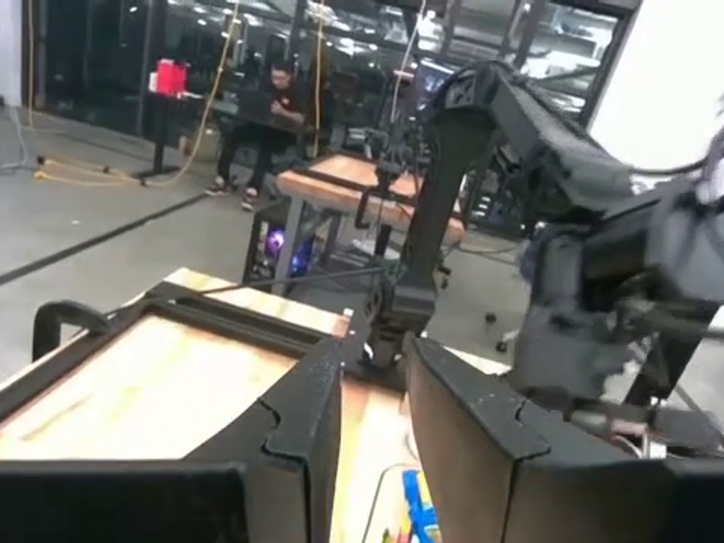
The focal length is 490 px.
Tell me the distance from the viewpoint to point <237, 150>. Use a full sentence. Along the camera's viewing axis, point <237, 150> is 4.76 meters out.
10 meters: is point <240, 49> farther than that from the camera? Nope
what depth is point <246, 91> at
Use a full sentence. From the lens, point <246, 91> is about 4.41 meters away.
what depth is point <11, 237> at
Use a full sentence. As far as I can tell, point <11, 237> is 2.82 meters from the camera.
